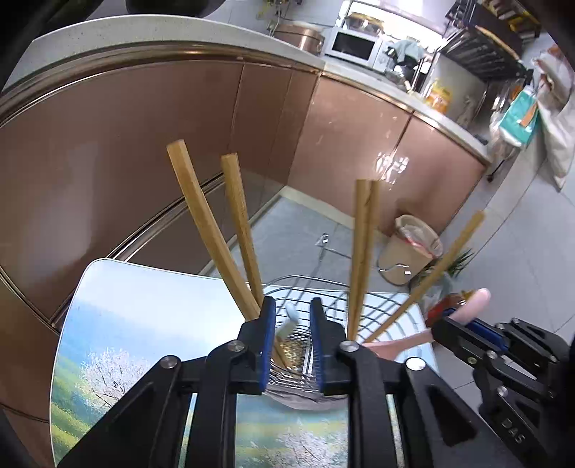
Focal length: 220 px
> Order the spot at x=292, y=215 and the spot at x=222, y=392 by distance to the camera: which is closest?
the spot at x=222, y=392
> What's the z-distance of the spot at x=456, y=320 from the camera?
~11.4 cm
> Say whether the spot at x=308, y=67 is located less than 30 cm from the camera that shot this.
no
